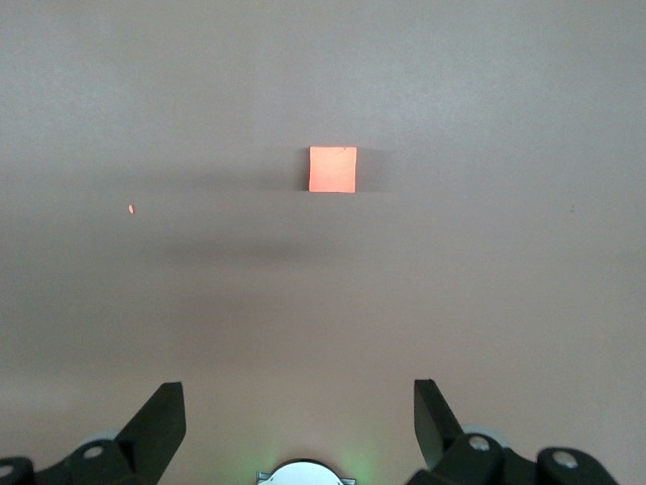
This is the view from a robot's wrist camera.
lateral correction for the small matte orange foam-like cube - 1.0 inches to the right
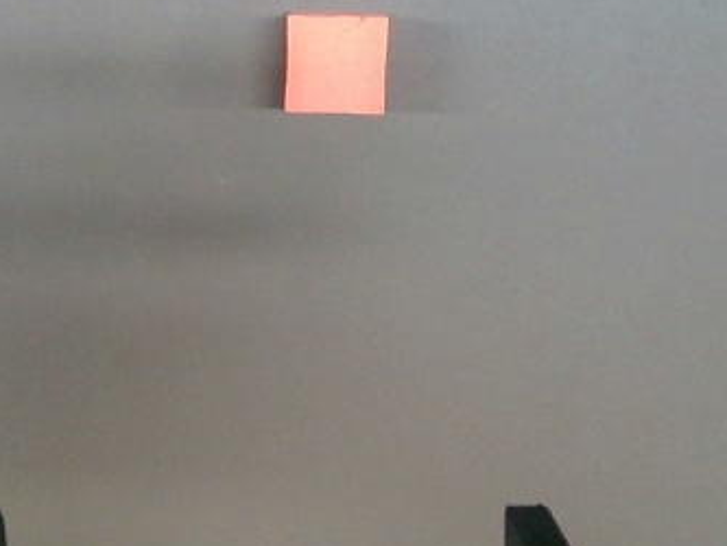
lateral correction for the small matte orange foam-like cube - 1.1 inches to the right
